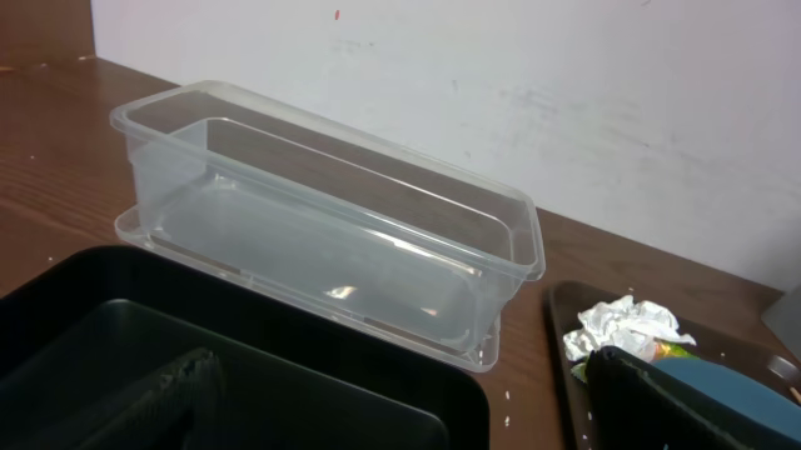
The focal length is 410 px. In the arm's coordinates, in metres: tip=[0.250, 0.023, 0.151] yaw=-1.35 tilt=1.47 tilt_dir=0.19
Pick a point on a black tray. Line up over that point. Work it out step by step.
Black tray: at (329, 389)
Going straight down, the gripper lands: below the picture
Error right in the picture ≈ 0.002 m
Error up in the picture ≈ 0.108 m
Picture right, in the arm's axes = (cos(yaw), sin(yaw)) = (cos(-1.35), sin(-1.35)) = (0.219, -0.976)
Picture up, in the arm's axes = (-sin(yaw), cos(yaw)) = (0.976, 0.219)
Move = error right × picture right + error up × picture up = 0.002 × (0.219, -0.976) + 0.108 × (0.976, 0.219) = (0.106, 0.022) m
Target = tip + move = (0.250, 0.023) + (0.106, 0.022) = (0.356, 0.045) m
Distance to move = √(0.106² + 0.022²) = 0.108 m
Lined up already (within 0.02 m)? 0.108 ≥ 0.02, so no
